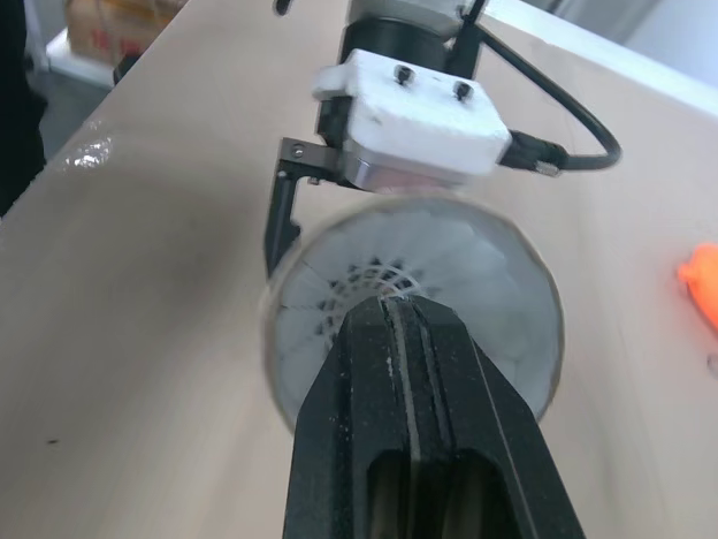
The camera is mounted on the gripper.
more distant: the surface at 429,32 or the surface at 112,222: surface at 112,222
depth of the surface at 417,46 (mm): 185
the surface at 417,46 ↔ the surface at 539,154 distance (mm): 68
